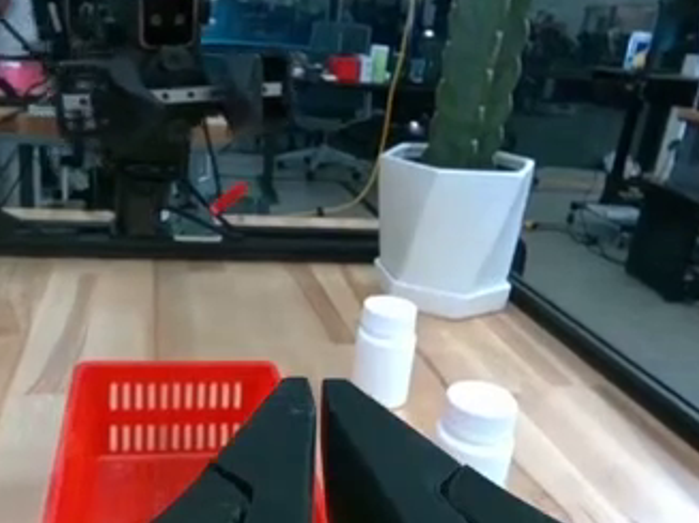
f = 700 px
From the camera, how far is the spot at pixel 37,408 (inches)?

approximately 16.6 inches

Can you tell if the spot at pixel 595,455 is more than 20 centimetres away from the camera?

yes

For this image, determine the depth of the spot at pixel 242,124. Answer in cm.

approximately 52.7 centimetres

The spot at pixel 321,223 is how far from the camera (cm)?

approximately 87.6 centimetres

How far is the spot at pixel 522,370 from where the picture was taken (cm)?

approximately 57.2 centimetres

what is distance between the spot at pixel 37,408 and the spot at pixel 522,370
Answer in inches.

approximately 14.5 inches

